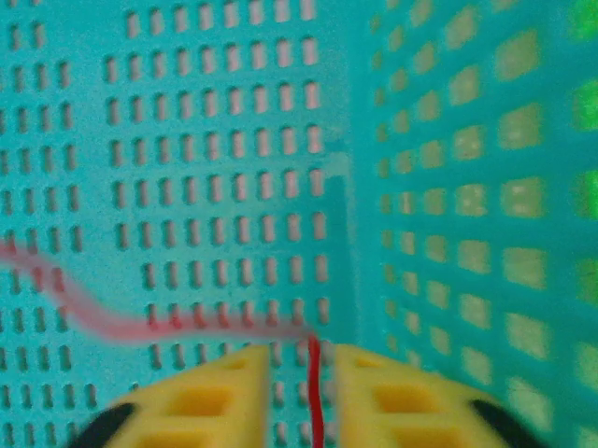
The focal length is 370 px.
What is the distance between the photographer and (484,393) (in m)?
0.072

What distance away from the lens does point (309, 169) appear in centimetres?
12.5

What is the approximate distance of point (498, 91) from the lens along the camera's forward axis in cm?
6.4

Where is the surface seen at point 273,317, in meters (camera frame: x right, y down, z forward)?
(-0.008, 0.033, 0.130)

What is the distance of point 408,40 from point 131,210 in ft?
0.346

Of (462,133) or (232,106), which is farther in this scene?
(232,106)

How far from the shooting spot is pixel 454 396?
6.5 cm

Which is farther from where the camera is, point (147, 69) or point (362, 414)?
point (147, 69)

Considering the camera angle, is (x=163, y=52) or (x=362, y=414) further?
(x=163, y=52)

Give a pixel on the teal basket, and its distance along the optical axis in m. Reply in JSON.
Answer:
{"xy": [234, 140], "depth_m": 0.128}

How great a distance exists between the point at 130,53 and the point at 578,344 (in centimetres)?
14.7

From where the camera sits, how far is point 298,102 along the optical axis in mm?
124

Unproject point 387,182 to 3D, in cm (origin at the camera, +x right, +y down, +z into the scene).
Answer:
(2.9, -1.3, 11.5)

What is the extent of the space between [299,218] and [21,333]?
0.116 meters

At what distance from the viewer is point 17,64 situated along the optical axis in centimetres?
13.2

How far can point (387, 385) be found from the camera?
0.233 ft

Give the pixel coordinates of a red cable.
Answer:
[314,392]

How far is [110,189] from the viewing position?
13.3 cm

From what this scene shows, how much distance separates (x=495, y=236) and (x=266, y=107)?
0.086m
